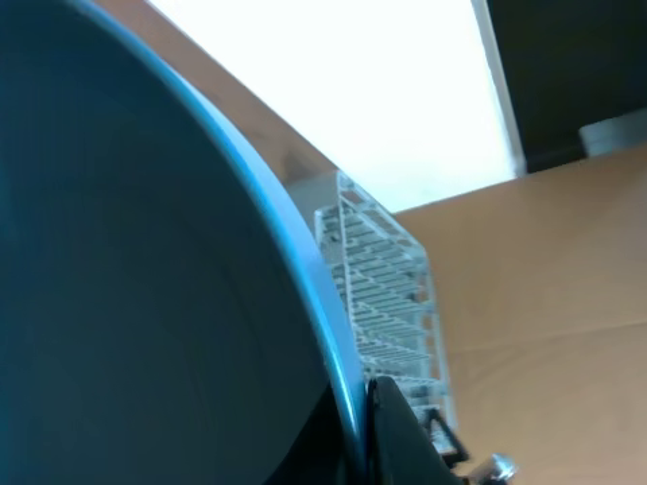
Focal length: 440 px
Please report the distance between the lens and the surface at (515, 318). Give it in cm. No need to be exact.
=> About 102 centimetres from the camera.
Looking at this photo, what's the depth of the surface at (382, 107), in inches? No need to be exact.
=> Estimated at 32 inches.
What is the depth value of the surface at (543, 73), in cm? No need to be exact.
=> About 78 centimetres.
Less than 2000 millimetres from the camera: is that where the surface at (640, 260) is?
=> Yes.
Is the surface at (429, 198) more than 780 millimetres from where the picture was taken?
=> Yes.
